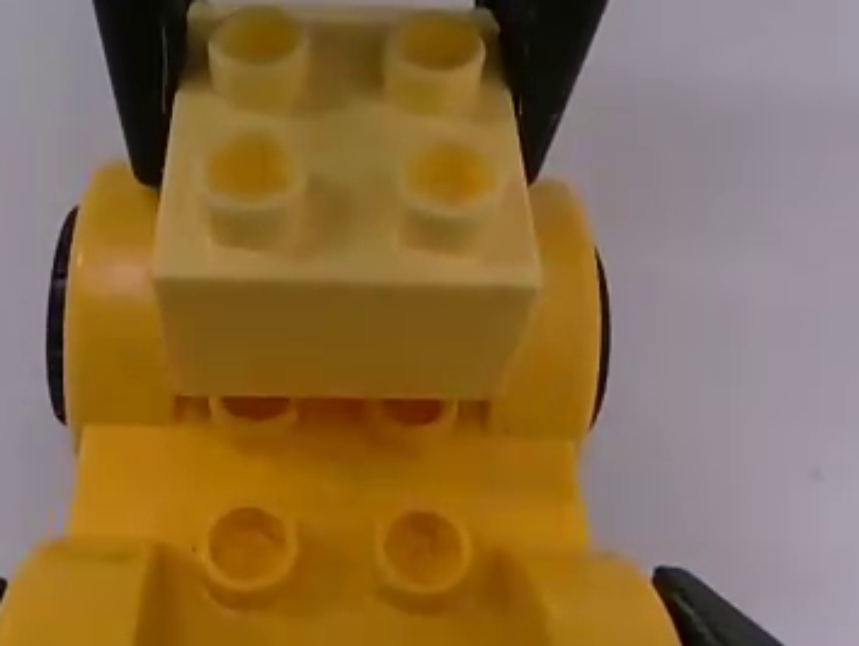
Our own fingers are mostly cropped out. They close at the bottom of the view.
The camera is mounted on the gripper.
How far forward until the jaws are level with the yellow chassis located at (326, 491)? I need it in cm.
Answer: 0.6 cm
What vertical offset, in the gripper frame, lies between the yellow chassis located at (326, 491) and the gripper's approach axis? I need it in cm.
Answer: 1.2 cm up
